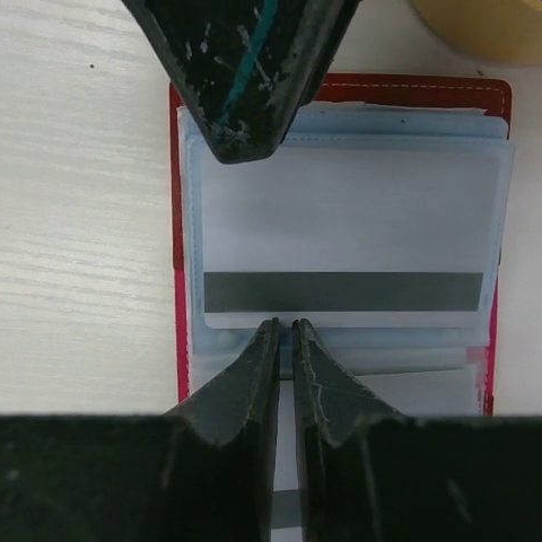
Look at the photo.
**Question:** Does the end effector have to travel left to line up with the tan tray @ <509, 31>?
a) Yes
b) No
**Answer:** b) No

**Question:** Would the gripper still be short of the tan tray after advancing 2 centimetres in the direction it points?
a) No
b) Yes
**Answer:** b) Yes

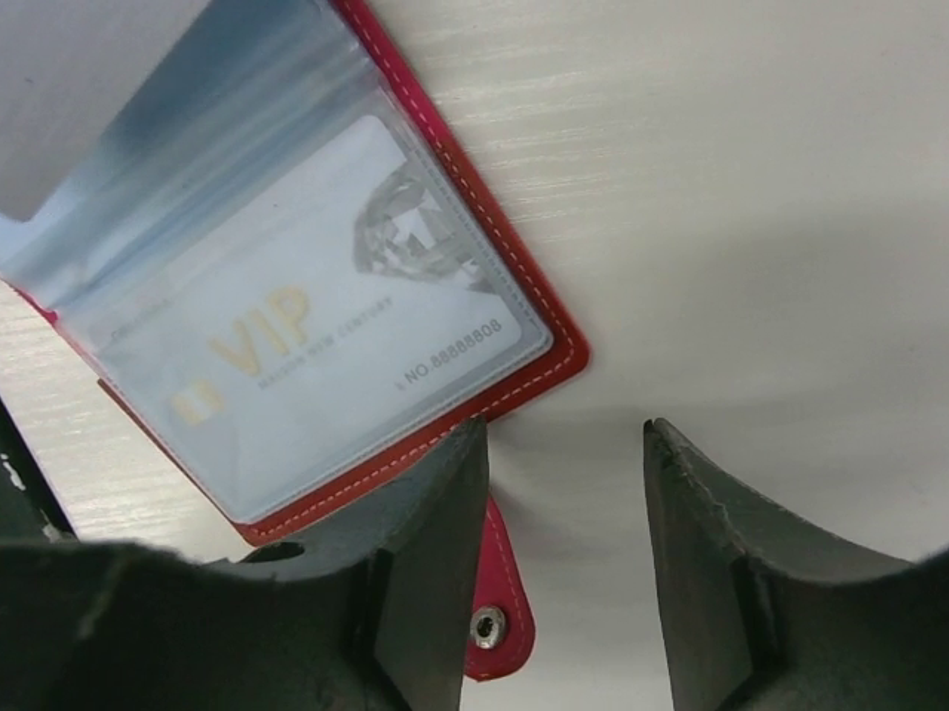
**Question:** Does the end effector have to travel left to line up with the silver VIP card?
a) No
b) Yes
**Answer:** b) Yes

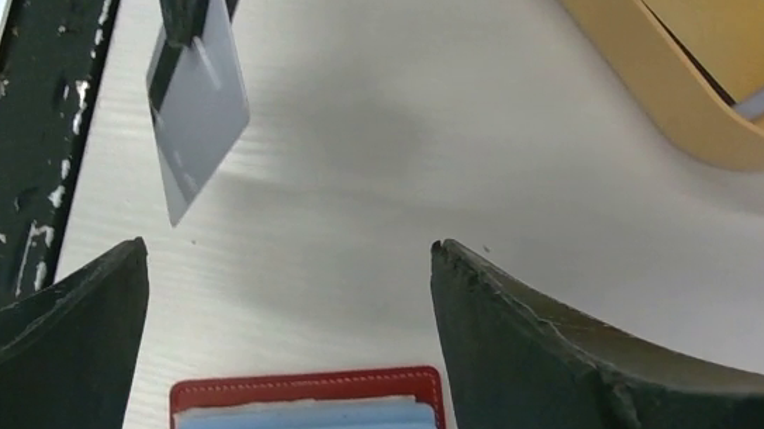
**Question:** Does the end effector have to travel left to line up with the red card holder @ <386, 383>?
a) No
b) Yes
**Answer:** a) No

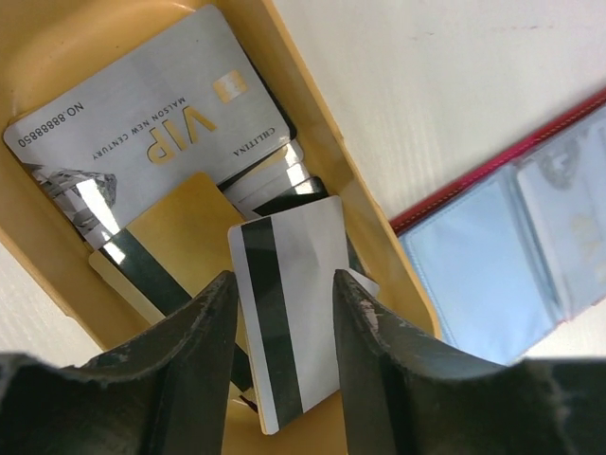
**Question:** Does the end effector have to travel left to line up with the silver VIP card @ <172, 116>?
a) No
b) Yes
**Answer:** b) Yes

